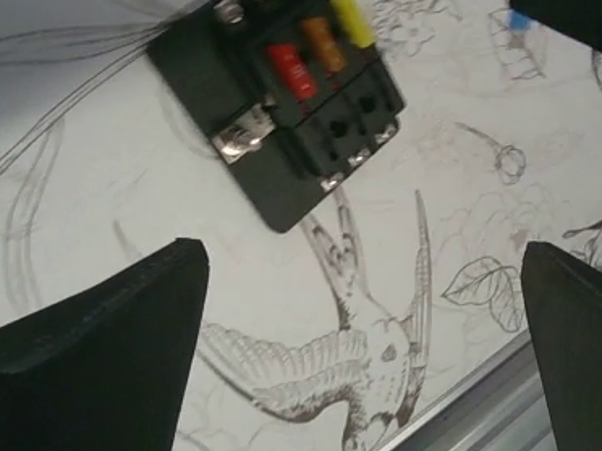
How far is the fingertip position from the fuse box at column 280, row 94?
8.2 centimeters
